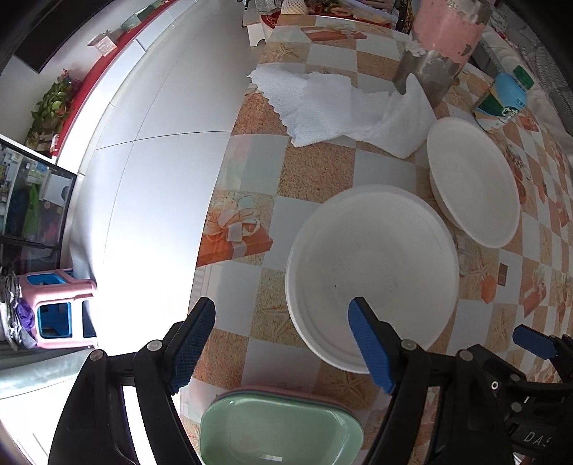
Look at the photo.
(1) Tell me the distance between the camera and point (186, 368). A rough figure will do.
Solution: about 7 centimetres
(2) Find the distance between the white plate at (372, 272) and the camera. A rough figure will do.
Solution: about 18 centimetres
(3) Along the viewing direction, how far away is point (333, 376)? A rough figure will do.
Solution: about 17 centimetres
(4) Point (204, 365) vs point (160, 211): is the first one nearer the camera?
Solution: yes
